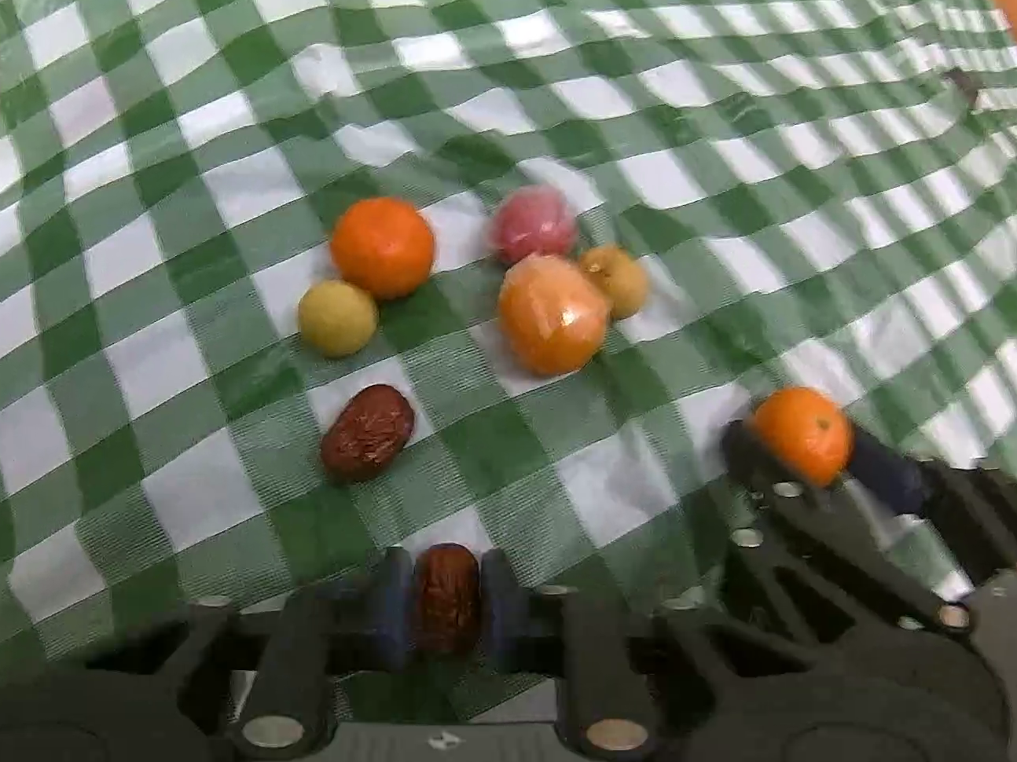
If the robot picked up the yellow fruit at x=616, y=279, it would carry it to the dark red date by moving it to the left in the frame.
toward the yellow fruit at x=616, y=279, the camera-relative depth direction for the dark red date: farther
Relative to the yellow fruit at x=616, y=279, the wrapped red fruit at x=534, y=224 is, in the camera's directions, 2.7 centimeters left, 2.2 centimeters up and 0.8 centimeters forward.
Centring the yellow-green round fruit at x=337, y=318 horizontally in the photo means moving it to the right.
